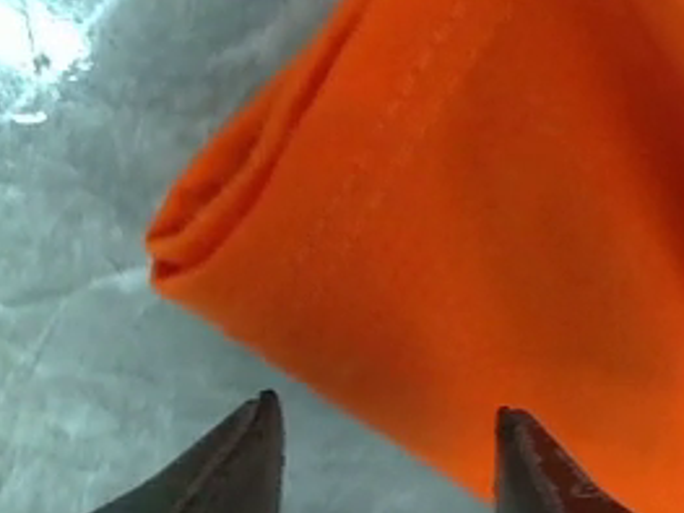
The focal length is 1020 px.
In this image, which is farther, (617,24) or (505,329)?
(505,329)

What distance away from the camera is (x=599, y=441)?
17.3cm

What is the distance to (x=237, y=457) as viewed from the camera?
120mm

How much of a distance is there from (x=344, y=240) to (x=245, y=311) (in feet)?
0.060

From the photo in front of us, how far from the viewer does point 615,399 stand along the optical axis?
0.169m

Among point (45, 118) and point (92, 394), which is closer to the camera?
point (45, 118)

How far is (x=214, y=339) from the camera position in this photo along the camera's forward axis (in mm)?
164

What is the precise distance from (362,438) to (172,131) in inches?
2.51

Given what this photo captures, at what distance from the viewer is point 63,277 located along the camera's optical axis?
0.156 metres

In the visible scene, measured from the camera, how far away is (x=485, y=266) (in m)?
0.156

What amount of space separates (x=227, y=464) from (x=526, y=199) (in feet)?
0.205

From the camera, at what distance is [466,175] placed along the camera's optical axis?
0.486 ft

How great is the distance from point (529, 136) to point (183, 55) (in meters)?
0.050

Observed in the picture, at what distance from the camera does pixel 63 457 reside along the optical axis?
17.3cm

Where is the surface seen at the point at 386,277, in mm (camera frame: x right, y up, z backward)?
(7, -3, -152)

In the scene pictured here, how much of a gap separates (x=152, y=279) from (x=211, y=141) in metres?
0.022

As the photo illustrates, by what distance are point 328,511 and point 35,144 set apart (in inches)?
3.27

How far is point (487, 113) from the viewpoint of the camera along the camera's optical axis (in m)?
0.144

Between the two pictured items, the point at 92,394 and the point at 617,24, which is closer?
the point at 617,24

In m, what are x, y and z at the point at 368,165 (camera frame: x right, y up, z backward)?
(0.004, 0.013, -0.144)

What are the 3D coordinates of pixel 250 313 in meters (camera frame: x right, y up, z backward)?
(-0.013, -0.009, -0.153)
